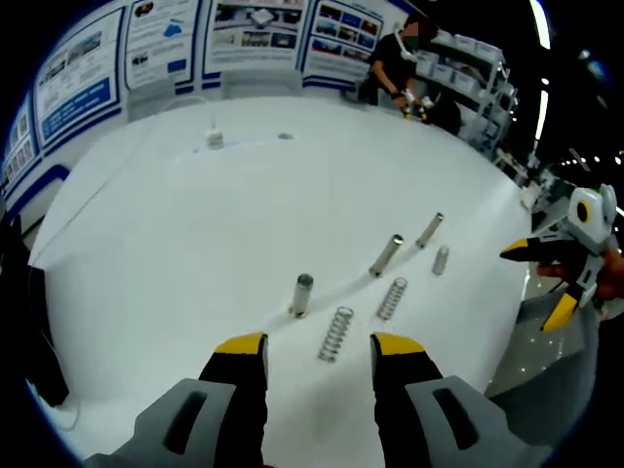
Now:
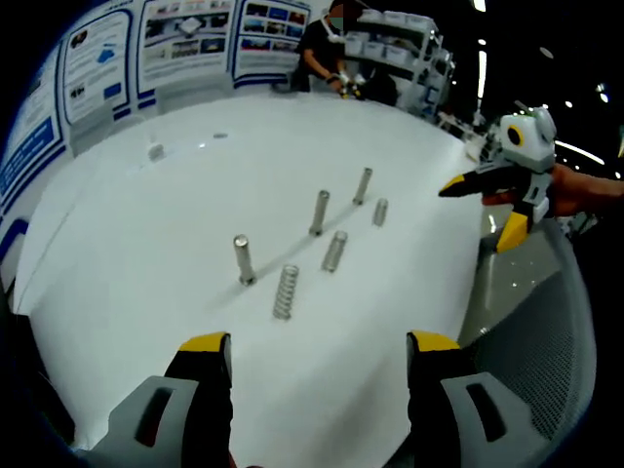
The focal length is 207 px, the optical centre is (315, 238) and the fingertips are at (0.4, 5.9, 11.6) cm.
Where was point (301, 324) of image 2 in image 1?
[345, 370]
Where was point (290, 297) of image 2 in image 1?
[339, 341]
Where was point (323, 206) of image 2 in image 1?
[392, 251]
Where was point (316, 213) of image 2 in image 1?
[382, 255]
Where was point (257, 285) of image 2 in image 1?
[306, 319]
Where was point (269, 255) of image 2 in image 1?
[323, 288]
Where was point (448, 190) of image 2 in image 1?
[509, 252]
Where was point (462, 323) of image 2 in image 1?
[489, 382]
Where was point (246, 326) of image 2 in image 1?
[289, 360]
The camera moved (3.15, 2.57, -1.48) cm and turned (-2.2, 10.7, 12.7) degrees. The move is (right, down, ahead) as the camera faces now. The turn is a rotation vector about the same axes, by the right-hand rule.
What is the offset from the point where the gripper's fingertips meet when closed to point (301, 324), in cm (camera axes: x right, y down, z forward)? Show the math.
Match in image 1: (345, 370)
Lens distortion: too large to triangulate
Depth ≈ 17.4 cm
Right of the camera ≈ -1.2 cm
Down from the camera ≈ 7.7 cm
Offset = (right, down, depth) - fingertips = (-1.2, 7.7, 17.4) - (0.4, 5.9, 11.6) = (-1.6, 1.8, 5.8) cm
Between the fingers? no
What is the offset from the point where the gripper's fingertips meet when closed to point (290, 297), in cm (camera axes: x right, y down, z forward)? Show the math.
Match in image 1: (339, 341)
Lens distortion: too large to triangulate
Depth ≈ 19.0 cm
Right of the camera ≈ -2.3 cm
Down from the camera ≈ 5.6 cm
Offset = (right, down, depth) - fingertips = (-2.3, 5.6, 19.0) - (0.4, 5.9, 11.6) = (-2.7, -0.3, 7.4) cm
Between the fingers? no
